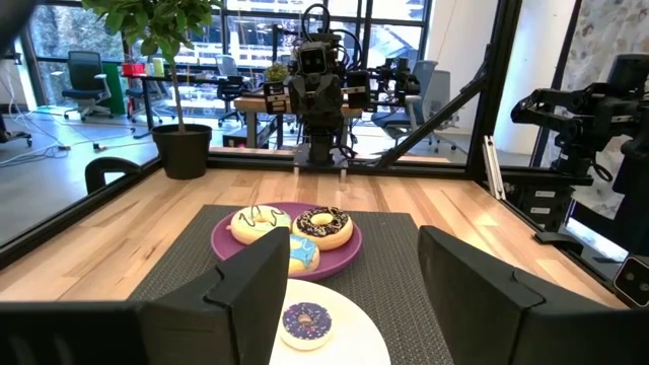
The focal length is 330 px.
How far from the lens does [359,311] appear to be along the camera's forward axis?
31.3 centimetres

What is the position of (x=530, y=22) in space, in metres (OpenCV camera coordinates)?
(2.052, -1.642, 3.268)

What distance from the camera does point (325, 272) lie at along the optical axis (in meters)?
0.371

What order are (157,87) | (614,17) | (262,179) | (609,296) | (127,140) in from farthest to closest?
(157,87), (127,140), (614,17), (262,179), (609,296)

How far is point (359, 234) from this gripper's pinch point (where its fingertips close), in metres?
0.351

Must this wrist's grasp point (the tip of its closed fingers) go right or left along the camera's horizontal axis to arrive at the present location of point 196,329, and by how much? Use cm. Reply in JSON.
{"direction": "left", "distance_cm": 2.9}

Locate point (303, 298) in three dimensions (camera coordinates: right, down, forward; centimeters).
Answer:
(-2.4, 11.6, 33.8)

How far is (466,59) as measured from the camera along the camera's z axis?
150.48 inches

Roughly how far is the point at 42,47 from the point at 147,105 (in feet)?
4.598

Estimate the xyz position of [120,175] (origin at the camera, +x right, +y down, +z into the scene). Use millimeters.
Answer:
(-411, -20, 649)

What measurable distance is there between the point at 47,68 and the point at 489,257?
17.829 ft

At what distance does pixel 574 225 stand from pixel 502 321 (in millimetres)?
3131

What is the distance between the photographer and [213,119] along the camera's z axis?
3603mm

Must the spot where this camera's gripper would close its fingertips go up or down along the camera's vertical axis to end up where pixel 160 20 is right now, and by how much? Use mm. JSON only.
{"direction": "up", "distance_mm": 311}

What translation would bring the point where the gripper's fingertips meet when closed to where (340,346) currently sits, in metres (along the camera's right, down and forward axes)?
(0.002, 0.125, 0.184)

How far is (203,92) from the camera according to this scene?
145.72 inches

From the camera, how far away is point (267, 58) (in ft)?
12.231

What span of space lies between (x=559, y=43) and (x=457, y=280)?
150.53 inches

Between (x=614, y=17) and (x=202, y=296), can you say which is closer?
(x=202, y=296)

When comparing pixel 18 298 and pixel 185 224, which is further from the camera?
pixel 185 224

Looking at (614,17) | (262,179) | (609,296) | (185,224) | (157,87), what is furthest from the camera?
(157,87)

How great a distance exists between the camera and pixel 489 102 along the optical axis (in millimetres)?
722

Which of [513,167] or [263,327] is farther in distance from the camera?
[513,167]

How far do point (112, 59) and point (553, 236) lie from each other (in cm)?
504.8

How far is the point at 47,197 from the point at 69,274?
2.629 m

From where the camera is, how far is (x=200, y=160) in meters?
0.692

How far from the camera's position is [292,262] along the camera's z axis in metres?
0.359
